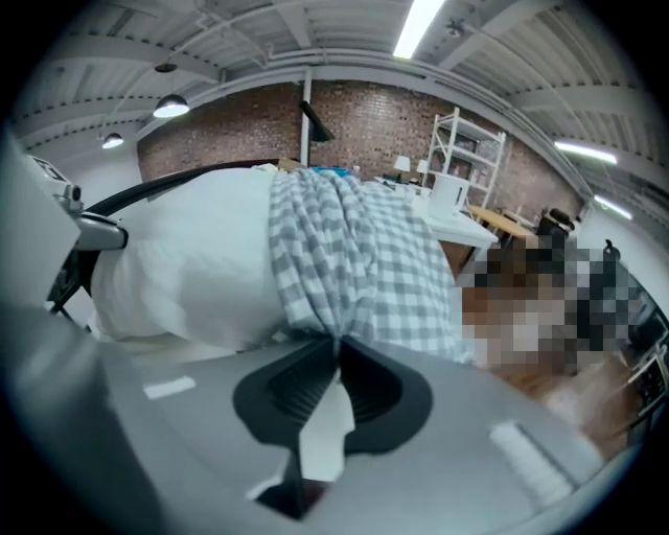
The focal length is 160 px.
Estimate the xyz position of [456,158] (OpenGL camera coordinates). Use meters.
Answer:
(2.109, 1.802, -2.094)

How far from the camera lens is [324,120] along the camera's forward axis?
213.6cm

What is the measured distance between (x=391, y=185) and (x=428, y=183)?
3.835 feet

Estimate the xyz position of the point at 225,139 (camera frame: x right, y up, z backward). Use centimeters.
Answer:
(-228.3, 247.4, -234.3)

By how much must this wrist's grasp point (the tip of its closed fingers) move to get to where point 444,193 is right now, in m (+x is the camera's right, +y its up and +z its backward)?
(0.560, 0.394, -0.575)

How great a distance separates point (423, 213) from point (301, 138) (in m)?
2.677

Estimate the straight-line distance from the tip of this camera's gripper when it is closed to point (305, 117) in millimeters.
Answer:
3096

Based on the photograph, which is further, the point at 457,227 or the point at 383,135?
the point at 383,135

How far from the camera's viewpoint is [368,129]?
2148 millimetres

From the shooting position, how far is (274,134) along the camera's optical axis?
7.569ft

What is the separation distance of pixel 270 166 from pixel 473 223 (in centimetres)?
126.2

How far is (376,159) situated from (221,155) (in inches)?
125.58

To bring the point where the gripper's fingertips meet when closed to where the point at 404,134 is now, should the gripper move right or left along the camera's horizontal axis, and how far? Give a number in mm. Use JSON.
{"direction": "right", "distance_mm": 1132}

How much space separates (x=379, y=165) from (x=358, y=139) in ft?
1.916

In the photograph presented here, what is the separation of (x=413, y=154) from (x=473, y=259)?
2.415 meters

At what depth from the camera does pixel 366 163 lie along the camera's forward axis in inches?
97.05

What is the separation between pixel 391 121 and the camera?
6.645ft

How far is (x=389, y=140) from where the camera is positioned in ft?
7.234

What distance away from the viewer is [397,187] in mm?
988

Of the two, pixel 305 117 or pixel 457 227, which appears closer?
pixel 457 227

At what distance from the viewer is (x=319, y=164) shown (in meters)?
2.558

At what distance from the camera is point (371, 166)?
2484 mm

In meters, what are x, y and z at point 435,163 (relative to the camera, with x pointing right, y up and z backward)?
(1.725, 1.695, -2.242)

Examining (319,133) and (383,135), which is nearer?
(319,133)
